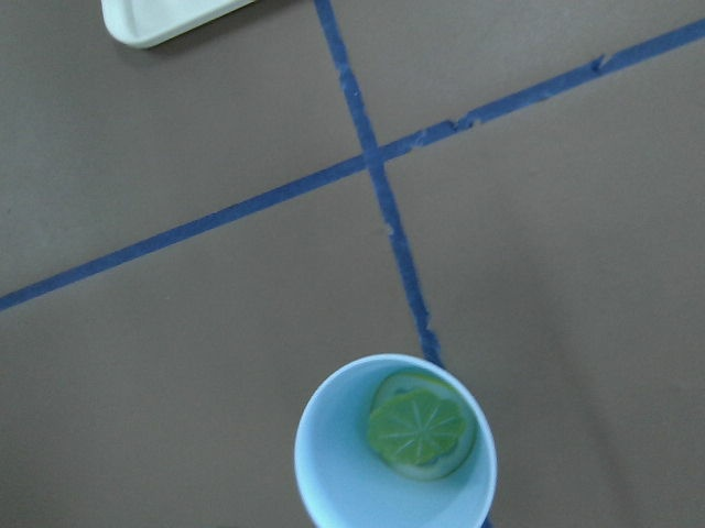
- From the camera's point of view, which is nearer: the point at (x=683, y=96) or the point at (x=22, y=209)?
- the point at (x=683, y=96)
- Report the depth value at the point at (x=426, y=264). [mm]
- Roughly 281 millimeters from the viewpoint.
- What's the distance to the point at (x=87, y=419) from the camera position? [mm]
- Close to 326 millimeters.
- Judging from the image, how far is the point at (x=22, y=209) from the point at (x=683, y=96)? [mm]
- About 424 millimeters apart.
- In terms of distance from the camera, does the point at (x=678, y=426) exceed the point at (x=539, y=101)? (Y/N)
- N.
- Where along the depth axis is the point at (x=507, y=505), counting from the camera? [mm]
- Looks like 252 millimeters.
